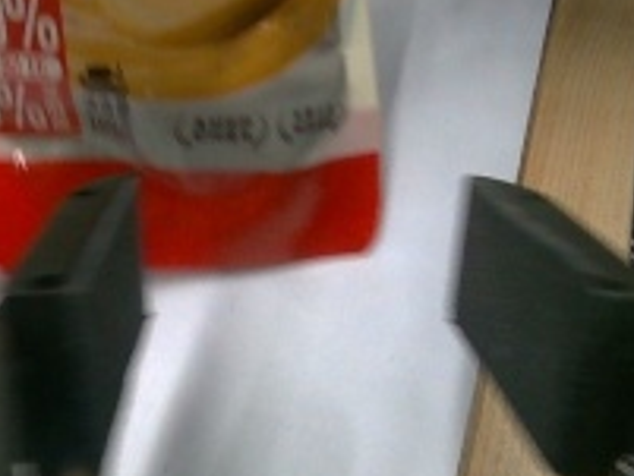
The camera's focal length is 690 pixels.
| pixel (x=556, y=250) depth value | 9 centimeters. |
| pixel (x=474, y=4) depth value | 20 centimeters. |
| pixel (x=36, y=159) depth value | 13 centimeters. |
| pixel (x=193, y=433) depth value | 13 centimeters. |
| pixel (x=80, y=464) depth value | 8 centimeters. |
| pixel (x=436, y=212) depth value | 16 centimeters. |
